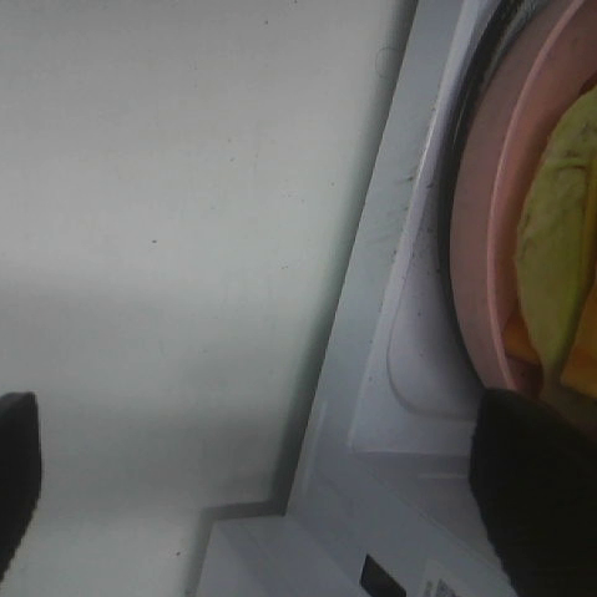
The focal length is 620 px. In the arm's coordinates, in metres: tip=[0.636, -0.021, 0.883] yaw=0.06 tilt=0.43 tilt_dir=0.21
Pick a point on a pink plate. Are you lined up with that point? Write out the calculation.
Pink plate: pixel (575, 38)
Spot straight below the gripper: (102, 256)
Offset right in the picture ~ 0.174 m
Offset up in the picture ~ 0.084 m
Picture right, in the arm's axes = (cos(yaw), sin(yaw)) = (cos(0.06), sin(0.06)) = (0.998, 0.060)
Picture up, in the arm's axes = (-sin(yaw), cos(yaw)) = (-0.060, 0.998)
Move = offset right * picture right + offset up * picture up = 0.174 * (0.998, 0.060) + 0.084 * (-0.060, 0.998) = (0.169, 0.094) m
Target = tip + move = (0.636, -0.021) + (0.169, 0.094) = (0.805, 0.073) m
Distance to move = sqrt(0.169**2 + 0.094**2) = 0.193 m
Lined up (within 0.02 m)? 0.193 >= 0.02, so no
